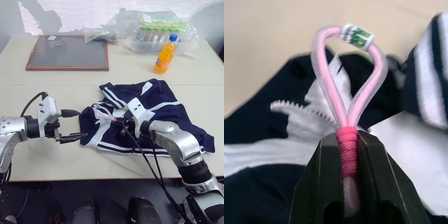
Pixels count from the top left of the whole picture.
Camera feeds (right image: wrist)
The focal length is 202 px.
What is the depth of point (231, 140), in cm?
16.8
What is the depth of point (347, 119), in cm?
9.0
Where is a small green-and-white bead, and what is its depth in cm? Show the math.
Position in the image: (357, 35)
Endpoints: (341, 28), (371, 43)
Apparent size = √((371 - 341)² + (43 - 28)²) = 34 px
Actual size ≈ 1.9 cm
Distance = focal length · actual size / apparent size = 202 · 1.9 / 34 = 11.3 cm
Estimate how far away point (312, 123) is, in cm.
15.1
